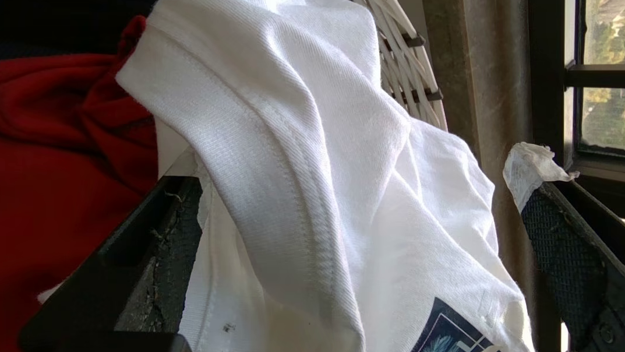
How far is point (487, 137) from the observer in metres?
0.392

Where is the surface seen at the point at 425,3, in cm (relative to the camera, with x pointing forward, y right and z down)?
(33.8, 10.5, -15.9)

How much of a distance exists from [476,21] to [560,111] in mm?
154

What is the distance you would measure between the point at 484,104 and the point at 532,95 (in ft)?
0.272

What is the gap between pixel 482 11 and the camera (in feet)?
1.093

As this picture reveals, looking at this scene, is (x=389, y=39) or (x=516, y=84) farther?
(x=516, y=84)

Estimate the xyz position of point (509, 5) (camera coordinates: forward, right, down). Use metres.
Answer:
(0.348, 0.191, -0.165)

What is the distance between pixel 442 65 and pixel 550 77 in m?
0.124

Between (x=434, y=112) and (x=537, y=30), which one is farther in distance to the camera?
(x=537, y=30)

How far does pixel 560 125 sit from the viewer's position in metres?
0.404

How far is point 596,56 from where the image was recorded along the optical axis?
0.400 metres

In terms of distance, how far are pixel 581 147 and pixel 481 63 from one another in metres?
0.232

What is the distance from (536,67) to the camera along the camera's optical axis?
38.6cm

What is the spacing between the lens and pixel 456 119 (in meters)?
0.387

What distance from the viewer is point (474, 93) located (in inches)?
14.13

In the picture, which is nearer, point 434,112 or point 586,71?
point 434,112

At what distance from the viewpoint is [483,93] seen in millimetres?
365
